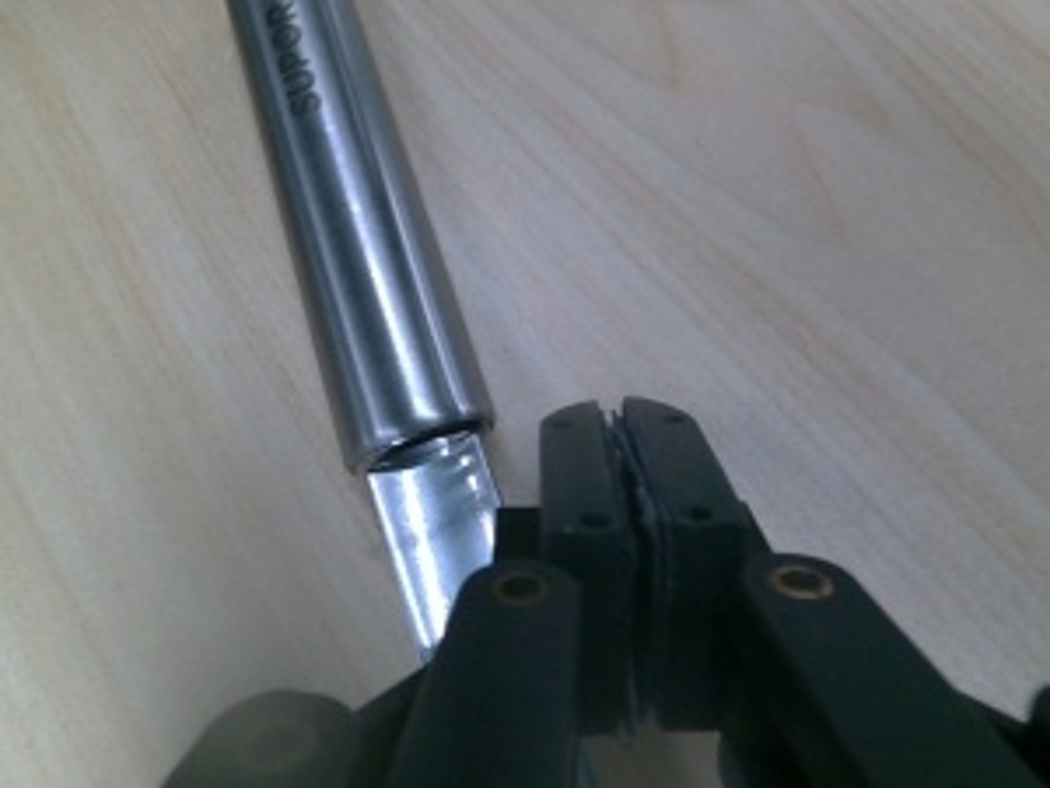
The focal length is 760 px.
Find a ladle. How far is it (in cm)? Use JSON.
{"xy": [351, 246], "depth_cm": 11.2}
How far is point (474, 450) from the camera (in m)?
0.108
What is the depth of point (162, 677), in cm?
11.0
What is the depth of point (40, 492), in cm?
12.0
